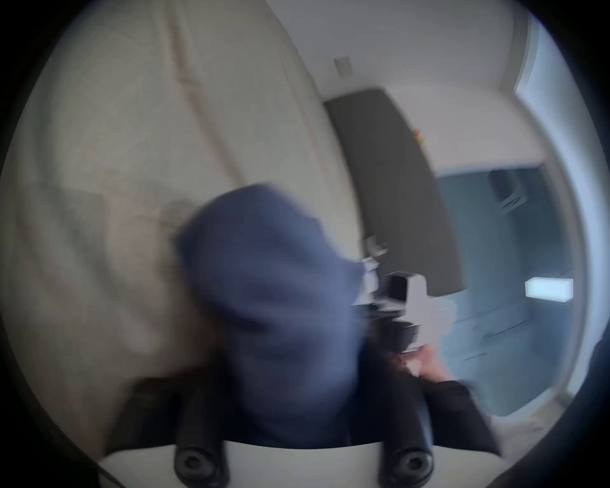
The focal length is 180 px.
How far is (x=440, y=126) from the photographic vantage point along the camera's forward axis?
821mm

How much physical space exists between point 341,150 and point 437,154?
0.613 metres

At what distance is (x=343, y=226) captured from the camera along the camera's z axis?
446 millimetres

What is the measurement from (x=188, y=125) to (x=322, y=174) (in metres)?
0.311

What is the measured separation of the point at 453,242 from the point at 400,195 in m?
0.359

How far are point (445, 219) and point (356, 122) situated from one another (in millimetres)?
805

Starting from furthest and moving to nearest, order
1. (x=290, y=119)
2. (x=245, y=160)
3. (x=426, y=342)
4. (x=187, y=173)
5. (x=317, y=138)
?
1. (x=317, y=138)
2. (x=290, y=119)
3. (x=426, y=342)
4. (x=245, y=160)
5. (x=187, y=173)

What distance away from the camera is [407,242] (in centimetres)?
77.7

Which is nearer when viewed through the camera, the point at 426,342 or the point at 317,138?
the point at 426,342

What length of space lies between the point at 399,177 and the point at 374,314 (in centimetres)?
87.3

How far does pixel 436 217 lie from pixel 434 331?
2.517 feet

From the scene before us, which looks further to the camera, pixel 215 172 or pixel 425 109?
pixel 425 109

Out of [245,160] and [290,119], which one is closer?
[245,160]

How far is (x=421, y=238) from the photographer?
753mm

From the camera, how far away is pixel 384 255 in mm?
815

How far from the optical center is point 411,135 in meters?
0.828

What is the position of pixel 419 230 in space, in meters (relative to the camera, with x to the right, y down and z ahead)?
(0.547, -0.069, 0.761)

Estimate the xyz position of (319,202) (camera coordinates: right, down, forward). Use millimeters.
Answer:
(21, -63, 264)

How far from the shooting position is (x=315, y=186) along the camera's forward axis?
265mm

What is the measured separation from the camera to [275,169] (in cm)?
14.4

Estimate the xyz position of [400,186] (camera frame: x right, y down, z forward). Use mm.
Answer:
(490, -305, 825)

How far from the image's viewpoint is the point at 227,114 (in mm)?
89

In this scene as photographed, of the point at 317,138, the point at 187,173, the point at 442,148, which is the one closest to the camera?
the point at 187,173
